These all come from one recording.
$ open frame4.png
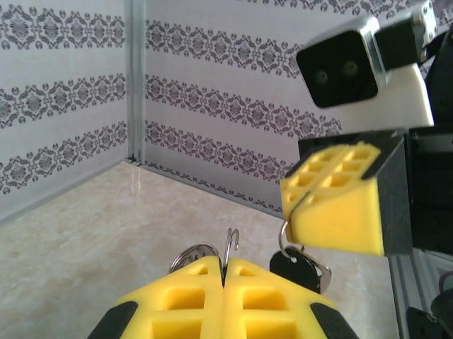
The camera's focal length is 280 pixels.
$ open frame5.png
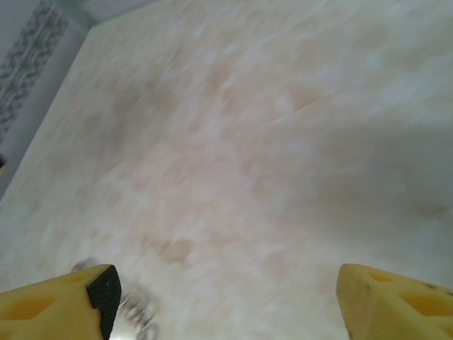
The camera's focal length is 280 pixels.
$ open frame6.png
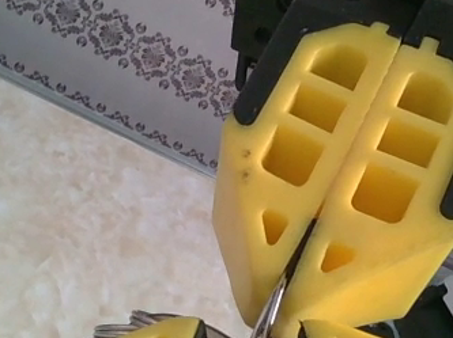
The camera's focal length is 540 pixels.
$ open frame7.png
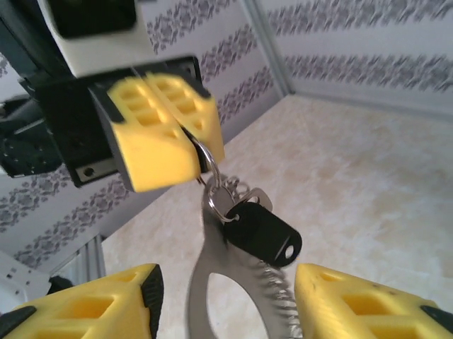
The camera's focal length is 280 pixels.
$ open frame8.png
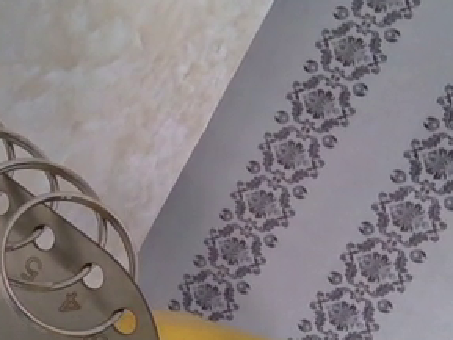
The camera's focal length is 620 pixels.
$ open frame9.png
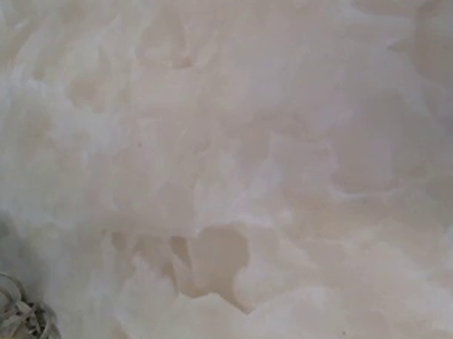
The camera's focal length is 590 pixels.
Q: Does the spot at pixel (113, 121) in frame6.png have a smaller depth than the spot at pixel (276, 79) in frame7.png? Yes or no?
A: yes
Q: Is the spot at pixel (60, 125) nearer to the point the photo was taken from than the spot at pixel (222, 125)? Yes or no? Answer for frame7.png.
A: yes
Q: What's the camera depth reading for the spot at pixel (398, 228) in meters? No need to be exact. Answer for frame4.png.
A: 0.13 meters
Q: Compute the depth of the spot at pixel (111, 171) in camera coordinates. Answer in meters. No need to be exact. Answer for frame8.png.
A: 0.45 meters
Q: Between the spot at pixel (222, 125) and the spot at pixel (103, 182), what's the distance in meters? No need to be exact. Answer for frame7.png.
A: 0.38 meters
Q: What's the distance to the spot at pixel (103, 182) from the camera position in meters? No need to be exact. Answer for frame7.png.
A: 0.76 meters
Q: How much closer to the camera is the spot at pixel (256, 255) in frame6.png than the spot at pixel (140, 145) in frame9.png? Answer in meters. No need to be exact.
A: 0.15 meters
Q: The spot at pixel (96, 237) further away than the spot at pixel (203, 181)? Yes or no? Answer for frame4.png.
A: no
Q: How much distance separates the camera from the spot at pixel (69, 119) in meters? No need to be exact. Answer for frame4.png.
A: 0.64 meters
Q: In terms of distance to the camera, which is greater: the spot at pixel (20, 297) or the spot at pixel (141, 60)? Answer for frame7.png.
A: the spot at pixel (20, 297)
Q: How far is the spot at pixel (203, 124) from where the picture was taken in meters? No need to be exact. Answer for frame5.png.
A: 0.33 meters
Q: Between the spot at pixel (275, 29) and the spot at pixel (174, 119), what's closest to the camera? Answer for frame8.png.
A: the spot at pixel (174, 119)
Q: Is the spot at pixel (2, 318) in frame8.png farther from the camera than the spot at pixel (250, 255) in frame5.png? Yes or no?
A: no
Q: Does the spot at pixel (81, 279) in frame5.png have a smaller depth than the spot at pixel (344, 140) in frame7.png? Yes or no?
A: yes
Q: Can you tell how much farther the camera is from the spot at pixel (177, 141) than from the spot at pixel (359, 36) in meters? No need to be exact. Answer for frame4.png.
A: 0.67 meters
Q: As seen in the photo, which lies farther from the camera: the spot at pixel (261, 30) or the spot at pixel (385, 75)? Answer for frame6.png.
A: the spot at pixel (261, 30)
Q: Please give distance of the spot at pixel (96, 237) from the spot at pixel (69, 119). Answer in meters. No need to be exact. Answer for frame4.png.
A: 0.29 meters
